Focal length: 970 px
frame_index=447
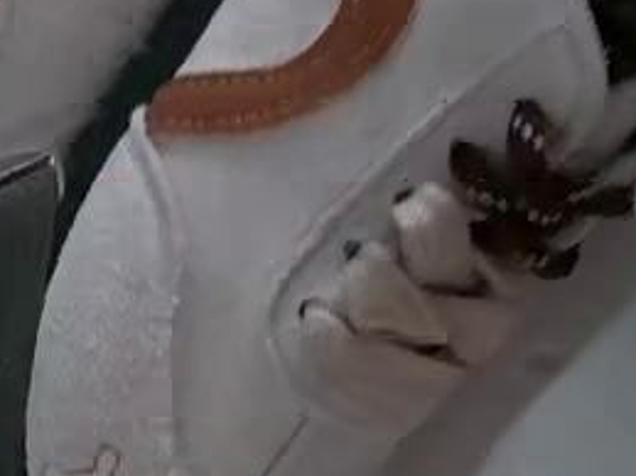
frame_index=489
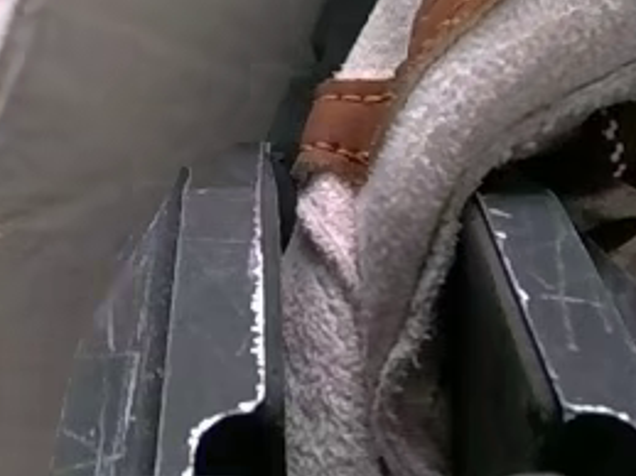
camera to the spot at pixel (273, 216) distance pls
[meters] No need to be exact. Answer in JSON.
{"result_m": 0.08}
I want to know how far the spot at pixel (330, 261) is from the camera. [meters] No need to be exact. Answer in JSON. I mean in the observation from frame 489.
{"result_m": 0.08}
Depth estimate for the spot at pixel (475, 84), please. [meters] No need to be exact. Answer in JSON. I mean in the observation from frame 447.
{"result_m": 0.13}
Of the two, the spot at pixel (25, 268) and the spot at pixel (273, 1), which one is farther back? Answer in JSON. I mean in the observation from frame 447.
{"result": "spot at pixel (273, 1)"}
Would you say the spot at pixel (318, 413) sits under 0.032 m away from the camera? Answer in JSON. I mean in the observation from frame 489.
{"result": false}
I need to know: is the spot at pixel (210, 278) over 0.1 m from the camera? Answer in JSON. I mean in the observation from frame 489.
{"result": false}
